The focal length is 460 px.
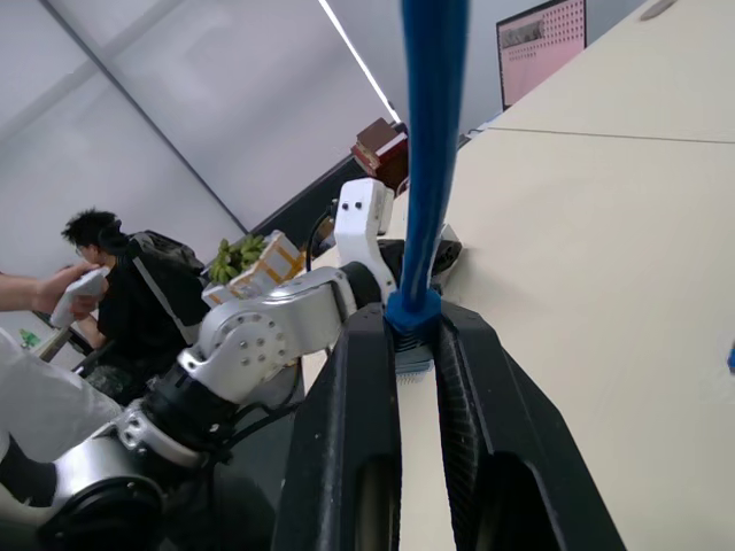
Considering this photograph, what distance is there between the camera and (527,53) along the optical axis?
98.9 cm

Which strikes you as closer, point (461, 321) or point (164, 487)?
point (461, 321)

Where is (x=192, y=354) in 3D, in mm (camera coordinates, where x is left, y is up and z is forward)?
(113, -53, 302)

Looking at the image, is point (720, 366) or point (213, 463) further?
point (213, 463)

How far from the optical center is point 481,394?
2.56 inches

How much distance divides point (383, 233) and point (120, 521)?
26.7 cm

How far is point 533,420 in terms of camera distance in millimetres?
63

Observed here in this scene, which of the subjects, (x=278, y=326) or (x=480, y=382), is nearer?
(x=480, y=382)

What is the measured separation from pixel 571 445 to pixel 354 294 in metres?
0.283

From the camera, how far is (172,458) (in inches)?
11.56

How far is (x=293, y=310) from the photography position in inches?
11.94

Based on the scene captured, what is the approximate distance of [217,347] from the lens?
291mm

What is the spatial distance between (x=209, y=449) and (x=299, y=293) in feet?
0.404

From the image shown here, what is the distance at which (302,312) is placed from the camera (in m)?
0.306

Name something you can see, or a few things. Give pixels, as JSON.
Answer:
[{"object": "seated person", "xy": [114, 288]}, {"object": "cable", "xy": [433, 137]}]

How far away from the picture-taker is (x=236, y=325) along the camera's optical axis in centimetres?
29.0

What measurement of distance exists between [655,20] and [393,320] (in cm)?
73.4

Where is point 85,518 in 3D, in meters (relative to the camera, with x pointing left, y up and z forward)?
(0.158, -0.139, 0.256)
